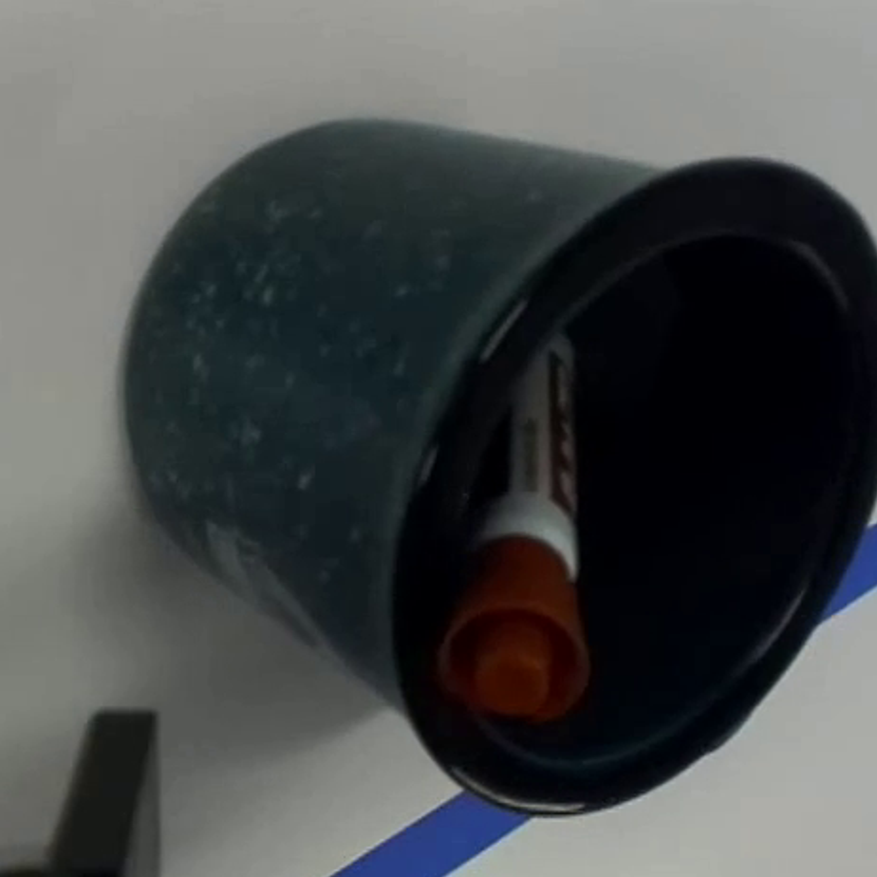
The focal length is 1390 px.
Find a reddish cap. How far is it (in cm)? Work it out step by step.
Location: (511, 650)
Edges: (494, 717), (556, 554)
Span in the image = √((556 − 494)² + (717 − 554)²) = 174 px
True span ≈ 2.4 cm
Depth = focal length × true span ÷ span in the image = 1390 × 2.4 ÷ 174 = 19.2 cm
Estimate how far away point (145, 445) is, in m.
0.247
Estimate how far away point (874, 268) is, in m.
0.208
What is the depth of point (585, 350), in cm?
24.6
